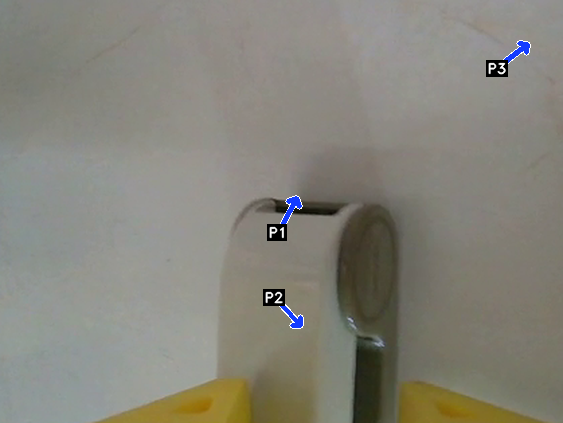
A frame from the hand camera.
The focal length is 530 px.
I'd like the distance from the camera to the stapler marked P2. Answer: 9.0 centimetres.
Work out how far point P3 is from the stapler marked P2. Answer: 6.6 centimetres.
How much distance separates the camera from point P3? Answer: 9.5 centimetres.
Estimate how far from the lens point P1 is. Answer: 12.4 centimetres.
